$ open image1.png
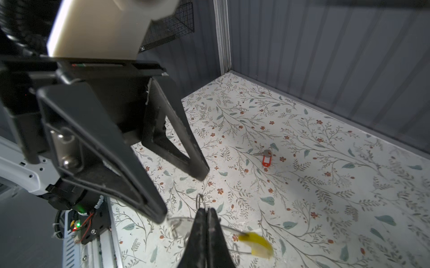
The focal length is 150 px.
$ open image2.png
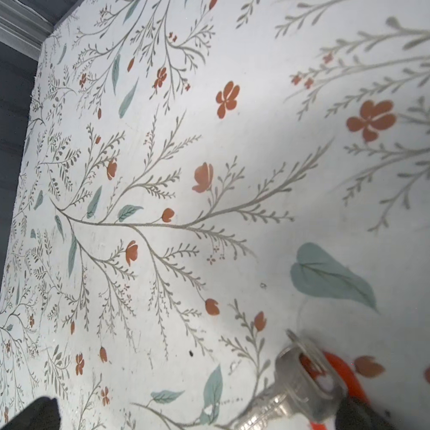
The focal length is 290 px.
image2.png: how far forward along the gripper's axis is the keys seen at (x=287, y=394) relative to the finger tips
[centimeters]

1.4 centimeters

